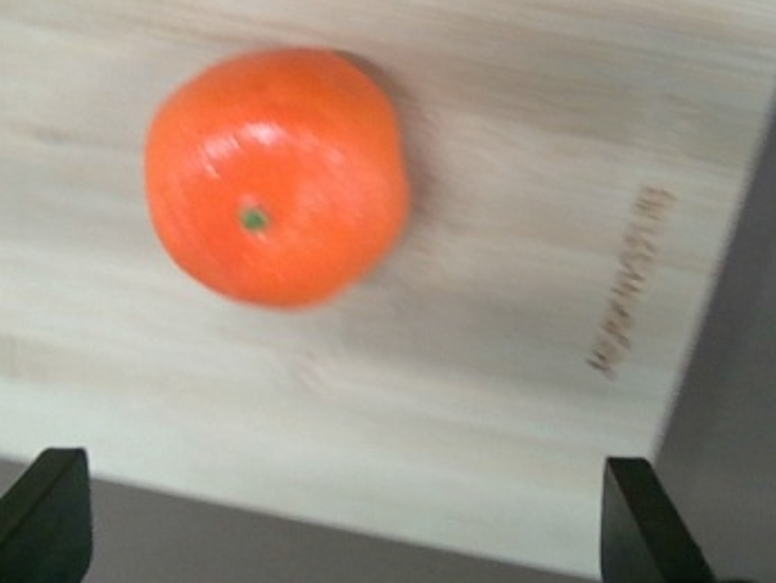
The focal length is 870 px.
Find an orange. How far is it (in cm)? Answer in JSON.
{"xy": [279, 178], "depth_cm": 22.7}
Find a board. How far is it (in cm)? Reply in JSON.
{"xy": [575, 75], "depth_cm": 26.9}
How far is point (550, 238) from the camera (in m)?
0.287
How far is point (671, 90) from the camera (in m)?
0.269
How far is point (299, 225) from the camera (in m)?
0.230
